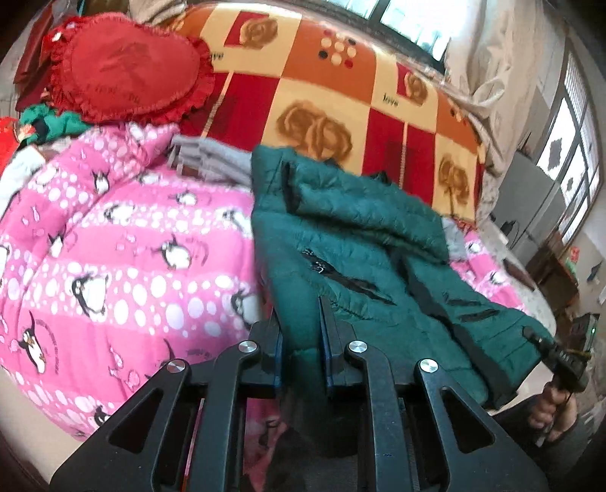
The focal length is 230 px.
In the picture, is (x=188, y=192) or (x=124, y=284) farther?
(x=188, y=192)

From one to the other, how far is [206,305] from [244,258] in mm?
83

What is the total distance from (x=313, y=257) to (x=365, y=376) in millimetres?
210

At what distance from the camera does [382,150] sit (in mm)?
587

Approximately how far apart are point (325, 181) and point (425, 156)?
473 millimetres

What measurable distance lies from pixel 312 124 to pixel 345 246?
1.214 ft

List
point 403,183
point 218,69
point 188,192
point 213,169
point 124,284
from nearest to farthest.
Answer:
point 124,284 → point 188,192 → point 213,169 → point 218,69 → point 403,183

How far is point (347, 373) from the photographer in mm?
71

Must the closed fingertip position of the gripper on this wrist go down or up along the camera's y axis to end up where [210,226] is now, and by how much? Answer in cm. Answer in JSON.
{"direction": "up", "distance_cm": 6.3}

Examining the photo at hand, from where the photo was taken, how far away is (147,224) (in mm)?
261

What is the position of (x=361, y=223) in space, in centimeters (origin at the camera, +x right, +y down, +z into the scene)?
(9.6, -3.8, 35.9)

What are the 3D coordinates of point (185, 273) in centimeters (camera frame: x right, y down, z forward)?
(-11.9, 2.6, 22.2)

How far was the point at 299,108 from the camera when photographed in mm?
511

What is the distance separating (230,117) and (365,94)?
0.378 meters

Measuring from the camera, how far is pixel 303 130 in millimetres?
523

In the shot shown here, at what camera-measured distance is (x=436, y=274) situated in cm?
37.3

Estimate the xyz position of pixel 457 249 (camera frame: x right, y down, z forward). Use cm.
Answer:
(47.9, 0.5, 59.5)

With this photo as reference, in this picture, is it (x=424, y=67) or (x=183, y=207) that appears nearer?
(x=183, y=207)

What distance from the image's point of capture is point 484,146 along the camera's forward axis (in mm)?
655

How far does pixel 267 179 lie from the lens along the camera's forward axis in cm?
37.3

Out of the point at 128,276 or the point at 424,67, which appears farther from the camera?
the point at 424,67

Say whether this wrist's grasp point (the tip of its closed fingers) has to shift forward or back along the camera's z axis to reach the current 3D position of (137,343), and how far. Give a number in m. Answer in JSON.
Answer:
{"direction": "forward", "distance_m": 0.023}

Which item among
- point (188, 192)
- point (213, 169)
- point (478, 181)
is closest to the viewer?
point (188, 192)

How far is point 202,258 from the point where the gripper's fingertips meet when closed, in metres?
0.157

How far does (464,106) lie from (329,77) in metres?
0.604

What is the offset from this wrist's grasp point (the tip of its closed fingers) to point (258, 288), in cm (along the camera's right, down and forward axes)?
(-4.5, 0.9, 11.8)

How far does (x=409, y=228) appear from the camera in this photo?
40.5 cm
